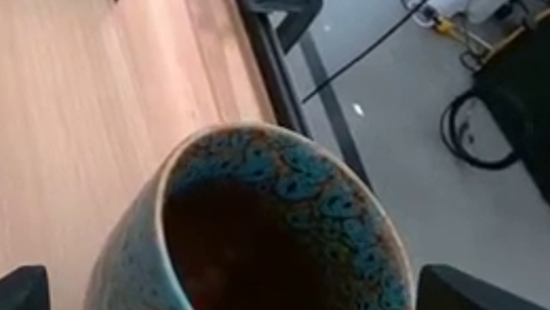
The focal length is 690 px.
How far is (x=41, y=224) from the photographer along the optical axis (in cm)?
30.6

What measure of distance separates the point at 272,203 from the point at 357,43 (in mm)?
2304

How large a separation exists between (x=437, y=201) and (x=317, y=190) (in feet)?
6.673

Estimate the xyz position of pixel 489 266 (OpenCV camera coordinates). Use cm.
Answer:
(64.5, 34.2, 218.8)

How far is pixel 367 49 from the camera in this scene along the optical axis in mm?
2520

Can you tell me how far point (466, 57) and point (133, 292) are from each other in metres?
2.808

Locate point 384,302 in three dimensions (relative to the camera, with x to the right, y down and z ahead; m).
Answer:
(0.037, 0.052, 0.246)

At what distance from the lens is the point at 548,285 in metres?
2.294

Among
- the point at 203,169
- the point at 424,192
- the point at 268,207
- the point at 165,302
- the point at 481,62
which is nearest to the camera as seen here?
the point at 165,302

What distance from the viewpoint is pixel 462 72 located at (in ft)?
9.182

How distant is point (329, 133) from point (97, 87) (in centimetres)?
178.5

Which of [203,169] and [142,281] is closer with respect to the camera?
[142,281]

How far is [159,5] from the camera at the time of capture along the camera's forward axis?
26.58 inches

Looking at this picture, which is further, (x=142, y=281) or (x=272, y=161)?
(x=272, y=161)

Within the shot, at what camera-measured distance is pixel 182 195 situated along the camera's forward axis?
25.0cm

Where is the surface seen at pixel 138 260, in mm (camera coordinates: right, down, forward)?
(-42, 32, 206)

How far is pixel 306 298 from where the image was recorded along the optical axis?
0.900 ft

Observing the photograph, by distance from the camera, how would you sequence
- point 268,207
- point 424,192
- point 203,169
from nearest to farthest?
point 203,169
point 268,207
point 424,192

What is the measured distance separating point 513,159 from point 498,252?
0.352 m

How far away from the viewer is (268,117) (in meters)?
0.670

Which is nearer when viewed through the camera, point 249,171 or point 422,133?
point 249,171

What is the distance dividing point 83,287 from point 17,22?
158mm

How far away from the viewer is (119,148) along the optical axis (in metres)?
0.357
